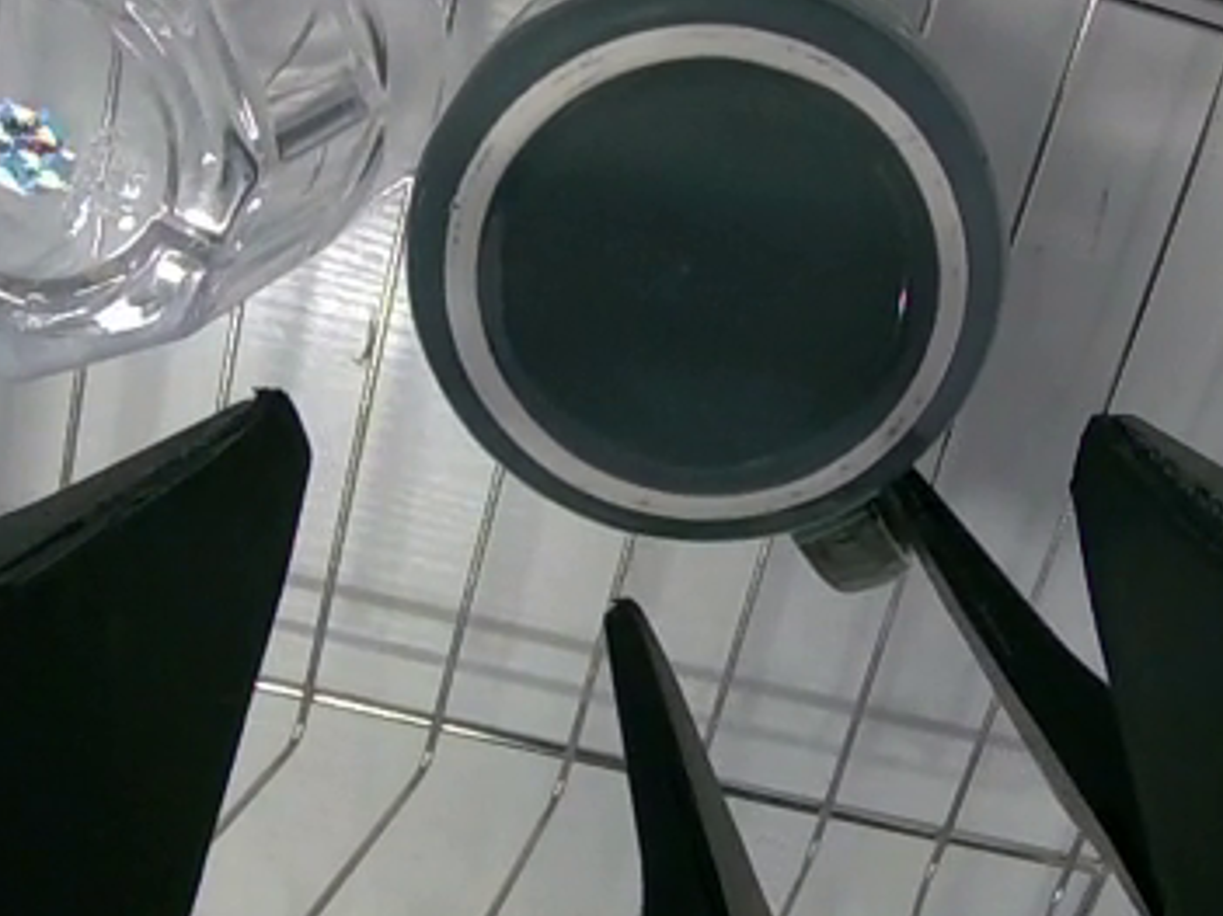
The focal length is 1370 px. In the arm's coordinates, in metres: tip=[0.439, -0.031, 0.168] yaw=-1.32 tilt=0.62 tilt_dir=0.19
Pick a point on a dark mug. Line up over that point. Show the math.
Dark mug: at (705, 269)
Spot straight below the gripper: (687, 330)
Offset right in the image ~ 0.002 m
Offset up in the image ~ 0.009 m
Image right, in the arm's axes = (cos(yaw), sin(yaw)) = (cos(-1.32), sin(-1.32)) = (0.248, -0.969)
Image up, in the arm's axes = (-sin(yaw), cos(yaw)) = (0.969, 0.248)
Move = offset right * image right + offset up * image up = 0.002 * (0.248, -0.969) + 0.009 * (0.969, 0.248) = (0.009, 0.000) m
Goal = tip + move = (0.439, -0.031) + (0.009, 0.000) = (0.448, -0.031) m
Distance to move = sqrt(0.009**2 + 0.000**2) = 0.009 m
Lined up already (within 0.02 m)? 0.009 < 0.02, so yes
